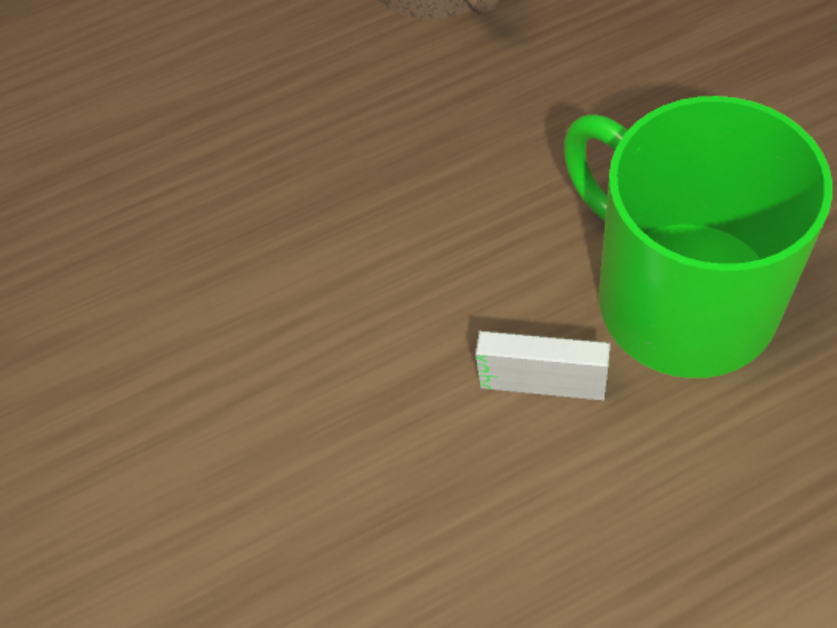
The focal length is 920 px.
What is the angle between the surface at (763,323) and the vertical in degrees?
0 deg

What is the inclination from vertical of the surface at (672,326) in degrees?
0 deg

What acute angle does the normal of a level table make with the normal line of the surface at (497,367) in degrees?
90 deg

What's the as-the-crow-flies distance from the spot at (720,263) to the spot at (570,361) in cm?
7.8 centimetres

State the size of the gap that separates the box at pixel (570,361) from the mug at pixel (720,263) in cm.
1.6 centimetres

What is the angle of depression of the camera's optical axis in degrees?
59 deg

